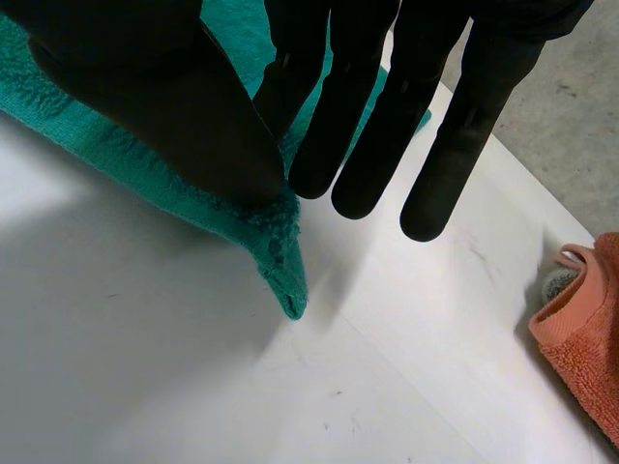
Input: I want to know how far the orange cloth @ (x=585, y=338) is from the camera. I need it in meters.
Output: 0.225 m
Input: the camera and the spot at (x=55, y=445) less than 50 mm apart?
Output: no
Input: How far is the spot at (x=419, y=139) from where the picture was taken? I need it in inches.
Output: 14.8 in
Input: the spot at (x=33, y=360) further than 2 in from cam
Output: yes
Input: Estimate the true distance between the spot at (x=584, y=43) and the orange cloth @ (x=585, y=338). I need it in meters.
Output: 0.474 m
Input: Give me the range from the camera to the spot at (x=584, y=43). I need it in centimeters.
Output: 50.9 cm
